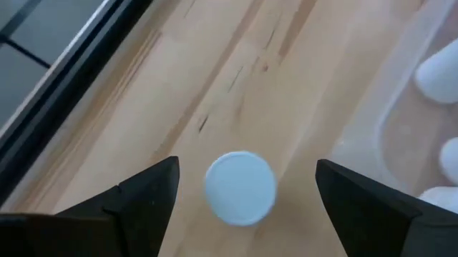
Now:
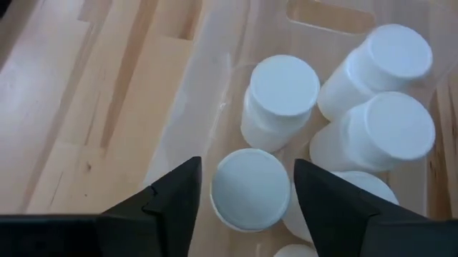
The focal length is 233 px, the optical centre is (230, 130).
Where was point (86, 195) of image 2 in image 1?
[260, 89]
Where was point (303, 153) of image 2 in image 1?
out of view
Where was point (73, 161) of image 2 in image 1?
[253, 59]
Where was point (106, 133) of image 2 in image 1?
[285, 45]
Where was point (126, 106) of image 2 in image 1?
[306, 27]
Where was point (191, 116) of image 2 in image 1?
[364, 52]
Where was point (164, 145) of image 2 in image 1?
[335, 69]
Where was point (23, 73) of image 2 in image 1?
out of view
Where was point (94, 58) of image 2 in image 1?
out of view
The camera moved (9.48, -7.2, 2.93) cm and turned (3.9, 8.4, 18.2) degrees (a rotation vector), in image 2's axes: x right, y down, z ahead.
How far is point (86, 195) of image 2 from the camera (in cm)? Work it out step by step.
Same point in image 1: (260, 89)
Lens distortion: small
With the camera's turn undone = (260, 89) rotated by (-3.9, -8.4, -18.2) degrees = (215, 103)
Disparity in x = 215 − 86 = 129 px
Pixels from centre = 215 − 230 = -15 px
Depth = (focal length × move right − pixels from centre × move ahead) ÷ disparity = (233 × 9.48 − (-15) × 2.93) ÷ 129 = (2208.84 − (-43.95)) ÷ 129 = 2252.79 ÷ 129 = 17.5 cm
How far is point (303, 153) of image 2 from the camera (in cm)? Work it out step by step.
Same point in image 1: out of view, so can't triangulate
Depth by eye ≈ 18.3 cm
